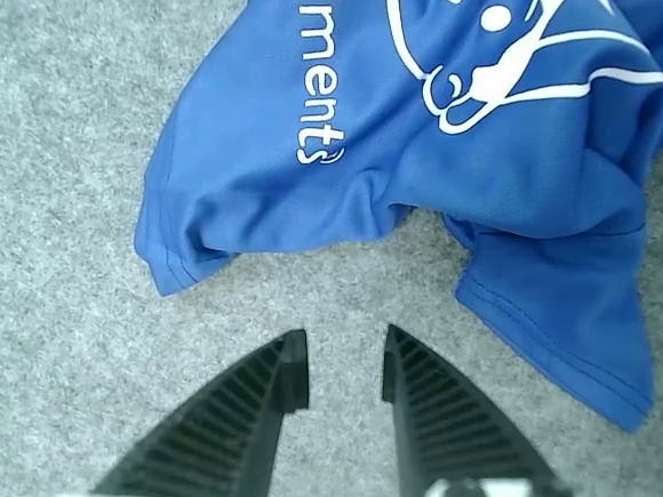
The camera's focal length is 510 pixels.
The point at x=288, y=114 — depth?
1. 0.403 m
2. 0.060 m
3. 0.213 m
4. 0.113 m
3.
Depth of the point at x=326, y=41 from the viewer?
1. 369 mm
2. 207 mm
2.
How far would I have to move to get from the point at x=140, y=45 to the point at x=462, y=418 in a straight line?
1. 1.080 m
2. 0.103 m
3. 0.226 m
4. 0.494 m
3.
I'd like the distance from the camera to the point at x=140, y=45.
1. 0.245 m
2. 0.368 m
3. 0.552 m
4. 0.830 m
1.
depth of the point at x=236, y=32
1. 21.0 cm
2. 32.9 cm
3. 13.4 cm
1.
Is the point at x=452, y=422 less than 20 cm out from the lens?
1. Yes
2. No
1.
